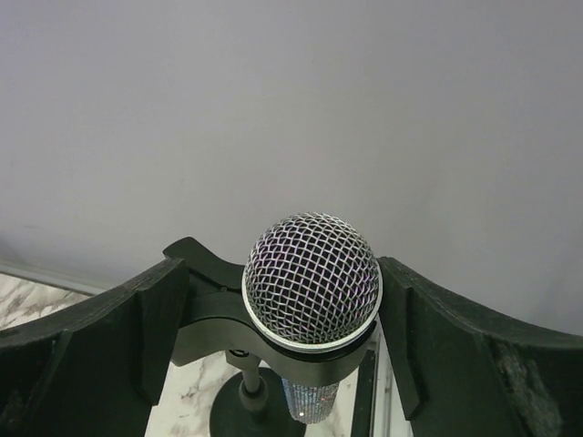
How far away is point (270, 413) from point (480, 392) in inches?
15.22

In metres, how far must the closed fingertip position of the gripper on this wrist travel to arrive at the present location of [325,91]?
0.135

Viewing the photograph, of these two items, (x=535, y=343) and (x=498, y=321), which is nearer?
(x=535, y=343)

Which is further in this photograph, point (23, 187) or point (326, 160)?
point (23, 187)

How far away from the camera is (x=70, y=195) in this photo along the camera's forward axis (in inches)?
15.27

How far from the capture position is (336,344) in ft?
0.381

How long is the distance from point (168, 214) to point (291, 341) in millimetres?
292

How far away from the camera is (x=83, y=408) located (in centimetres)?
7.7

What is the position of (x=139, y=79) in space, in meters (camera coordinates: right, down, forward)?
(-0.110, -0.101, 0.254)

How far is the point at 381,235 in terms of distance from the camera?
1.073 ft

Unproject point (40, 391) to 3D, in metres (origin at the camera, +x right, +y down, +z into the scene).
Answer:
(-0.046, 0.031, 0.064)

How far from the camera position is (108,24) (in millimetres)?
226

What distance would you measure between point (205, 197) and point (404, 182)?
0.595 feet

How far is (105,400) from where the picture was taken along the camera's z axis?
86 mm

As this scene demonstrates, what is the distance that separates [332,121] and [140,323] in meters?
0.187

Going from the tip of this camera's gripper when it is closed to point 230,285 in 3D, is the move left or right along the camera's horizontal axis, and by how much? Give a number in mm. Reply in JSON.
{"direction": "left", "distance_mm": 21}

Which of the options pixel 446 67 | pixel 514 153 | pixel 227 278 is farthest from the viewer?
pixel 514 153

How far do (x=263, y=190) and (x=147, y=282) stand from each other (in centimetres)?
20.8

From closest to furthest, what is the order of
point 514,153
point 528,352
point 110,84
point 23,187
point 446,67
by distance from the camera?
1. point 528,352
2. point 446,67
3. point 514,153
4. point 110,84
5. point 23,187

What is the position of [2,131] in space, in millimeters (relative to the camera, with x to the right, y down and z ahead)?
(-272, -83, 330)

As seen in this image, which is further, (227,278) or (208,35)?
(208,35)

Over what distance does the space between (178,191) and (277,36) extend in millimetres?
183

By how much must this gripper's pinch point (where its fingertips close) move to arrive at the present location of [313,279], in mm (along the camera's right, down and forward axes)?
(12, -1, -35)

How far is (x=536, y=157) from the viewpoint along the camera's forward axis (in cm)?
23.6

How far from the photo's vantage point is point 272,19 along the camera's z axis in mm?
205

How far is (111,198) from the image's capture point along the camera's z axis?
1.231ft

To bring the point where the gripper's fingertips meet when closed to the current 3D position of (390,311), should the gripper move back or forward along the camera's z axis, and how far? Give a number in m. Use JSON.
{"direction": "back", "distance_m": 0.021}
